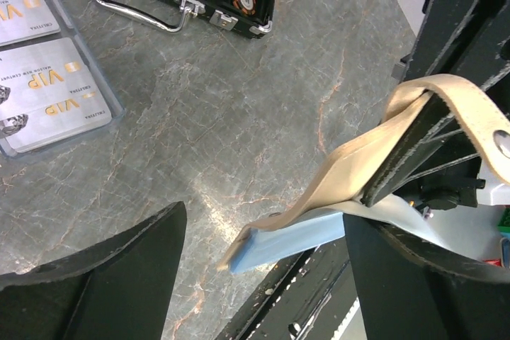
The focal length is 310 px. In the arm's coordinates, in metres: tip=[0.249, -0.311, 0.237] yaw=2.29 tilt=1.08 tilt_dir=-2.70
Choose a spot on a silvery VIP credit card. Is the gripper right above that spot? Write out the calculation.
Silvery VIP credit card: at (24, 78)
Spot straight below the gripper: (264, 209)
Gap right in the image ≈ -0.138 m
Gap up in the image ≈ 0.116 m
Image right, in the arm's axes = (cos(yaw), sin(yaw)) = (cos(2.29), sin(2.29)) = (-0.659, 0.752)
Image up, in the arm's axes = (-sin(yaw), cos(yaw)) = (-0.752, -0.659)
Move = gap right × image right + gap up × image up = -0.138 × (-0.659, 0.752) + 0.116 × (-0.752, -0.659) = (0.004, -0.180) m
Goal = tip + move = (0.249, -0.311) + (0.004, -0.180) = (0.253, -0.491) m
Distance to move = √(0.004² + (-0.180)²) = 0.180 m
Lined up (within 0.02 m)? 0.180 ≥ 0.02, so no
